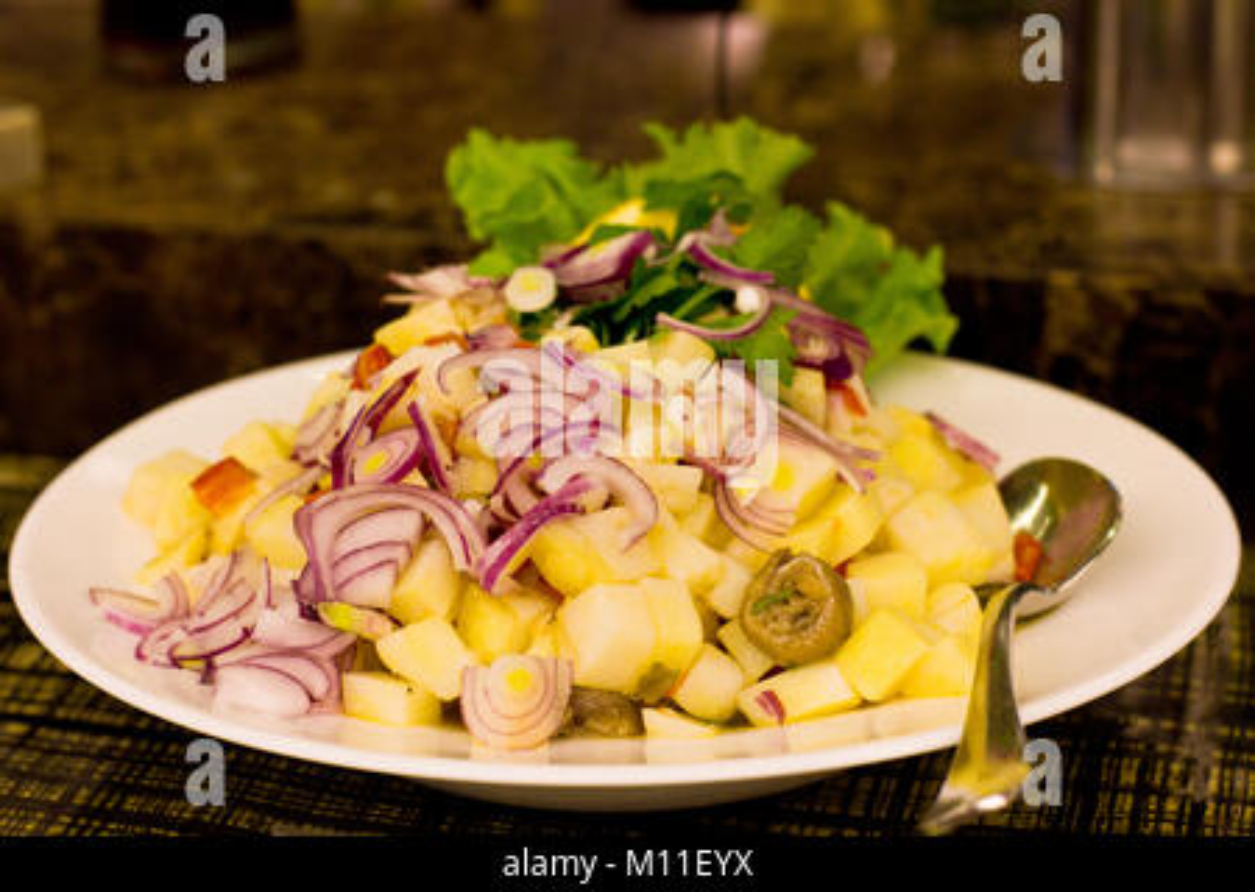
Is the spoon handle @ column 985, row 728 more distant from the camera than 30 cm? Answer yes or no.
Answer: Yes.
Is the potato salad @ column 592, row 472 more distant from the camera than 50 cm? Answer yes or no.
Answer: Yes.
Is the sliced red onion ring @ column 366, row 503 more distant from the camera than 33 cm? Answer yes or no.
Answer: Yes.
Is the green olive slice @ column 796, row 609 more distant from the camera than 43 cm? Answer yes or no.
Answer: Yes.
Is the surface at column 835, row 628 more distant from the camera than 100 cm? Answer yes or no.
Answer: No.
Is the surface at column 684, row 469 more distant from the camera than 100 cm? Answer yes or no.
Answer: No.
